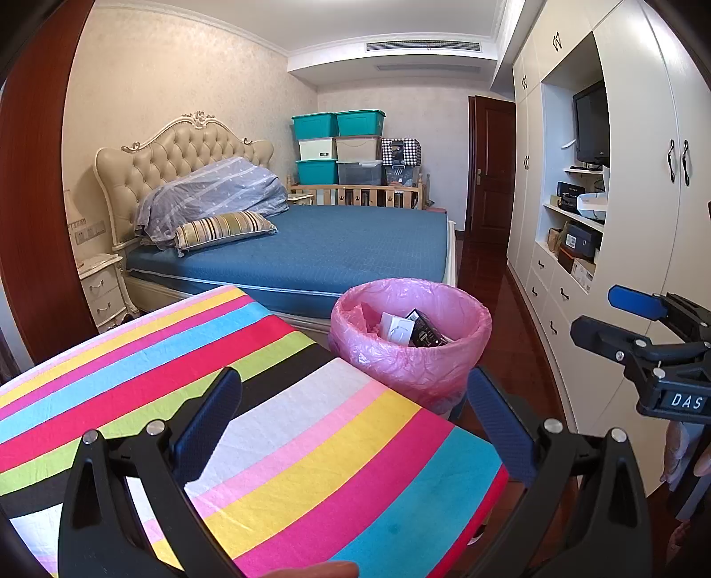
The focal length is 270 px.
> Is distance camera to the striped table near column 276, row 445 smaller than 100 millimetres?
no
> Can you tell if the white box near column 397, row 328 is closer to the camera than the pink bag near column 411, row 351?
no
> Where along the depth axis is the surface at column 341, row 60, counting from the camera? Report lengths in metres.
about 2.554 metres
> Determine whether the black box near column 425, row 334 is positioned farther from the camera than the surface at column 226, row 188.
no
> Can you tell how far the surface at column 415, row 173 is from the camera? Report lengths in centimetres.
about 300.2 centimetres
